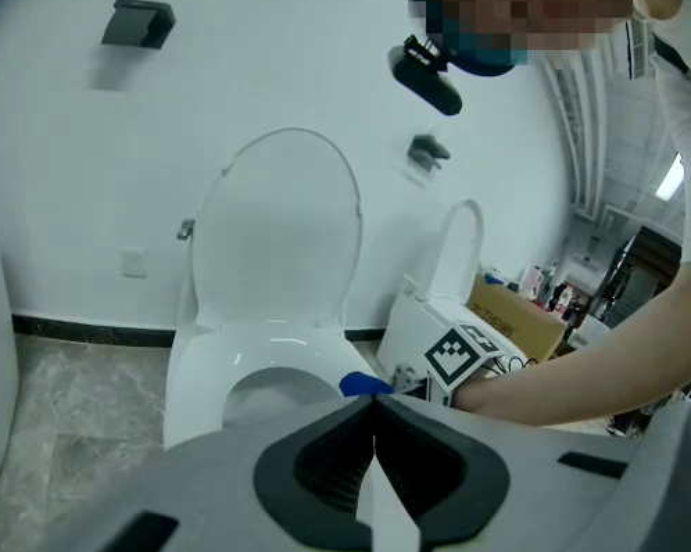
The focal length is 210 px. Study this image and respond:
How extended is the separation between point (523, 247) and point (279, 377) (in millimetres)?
2638

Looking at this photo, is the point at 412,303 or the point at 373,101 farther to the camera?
the point at 412,303

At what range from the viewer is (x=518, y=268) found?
2029 millimetres

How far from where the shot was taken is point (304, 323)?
490 mm

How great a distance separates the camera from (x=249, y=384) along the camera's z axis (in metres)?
0.420

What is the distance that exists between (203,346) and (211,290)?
0.392ft

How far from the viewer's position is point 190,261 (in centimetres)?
35.6

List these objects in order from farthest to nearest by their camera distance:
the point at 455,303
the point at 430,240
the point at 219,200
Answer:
the point at 430,240
the point at 455,303
the point at 219,200

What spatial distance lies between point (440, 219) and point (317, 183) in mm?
890

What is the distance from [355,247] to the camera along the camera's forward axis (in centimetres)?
50.8

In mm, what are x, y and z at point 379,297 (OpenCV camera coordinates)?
(185, 117, 1128)

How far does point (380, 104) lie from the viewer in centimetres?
68.1

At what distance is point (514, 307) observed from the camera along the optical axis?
3.404 feet

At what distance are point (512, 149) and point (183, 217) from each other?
1.894m

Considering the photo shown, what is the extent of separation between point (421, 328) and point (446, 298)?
24.2 cm

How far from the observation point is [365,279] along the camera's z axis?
1029 mm

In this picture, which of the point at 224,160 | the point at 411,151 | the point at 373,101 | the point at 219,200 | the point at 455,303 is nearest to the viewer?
the point at 219,200

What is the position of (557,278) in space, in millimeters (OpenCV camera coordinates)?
(4445, -40, 3216)

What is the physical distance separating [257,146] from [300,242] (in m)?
0.208

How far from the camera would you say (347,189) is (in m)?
0.466

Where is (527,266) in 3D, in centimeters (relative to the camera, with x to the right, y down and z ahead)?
(241.5, -16.1, 222.8)

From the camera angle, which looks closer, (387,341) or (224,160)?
(224,160)

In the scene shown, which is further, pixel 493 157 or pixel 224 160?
pixel 493 157
